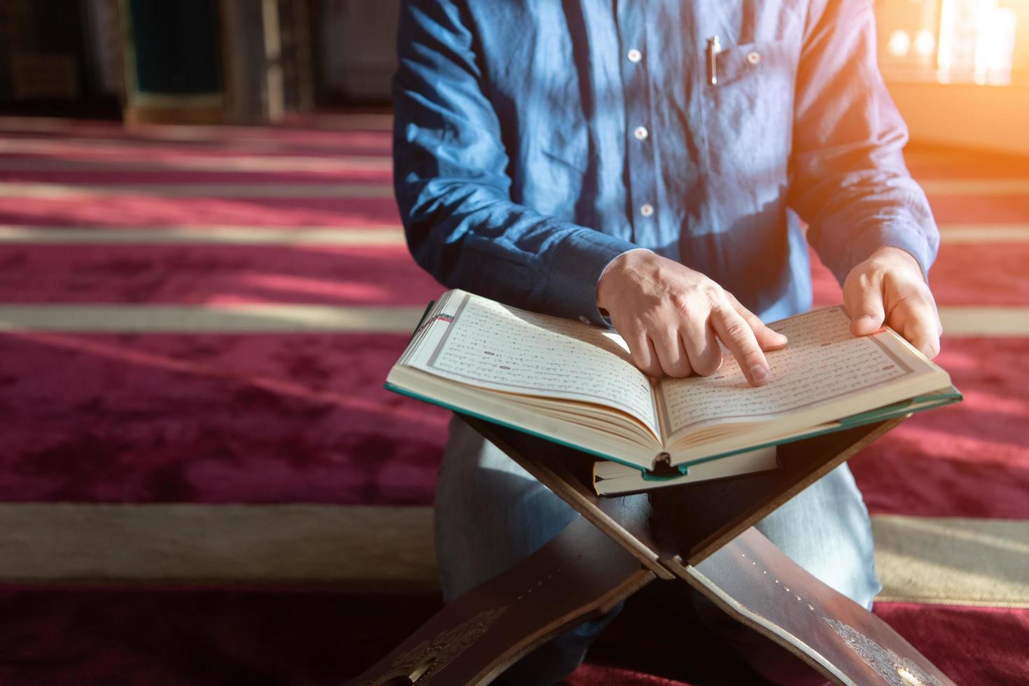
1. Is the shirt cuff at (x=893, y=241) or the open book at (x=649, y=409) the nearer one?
open book
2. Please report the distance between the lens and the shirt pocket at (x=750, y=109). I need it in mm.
1468
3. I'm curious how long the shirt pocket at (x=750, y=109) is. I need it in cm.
14.2
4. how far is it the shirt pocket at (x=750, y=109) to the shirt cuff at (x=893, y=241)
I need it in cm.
24.5
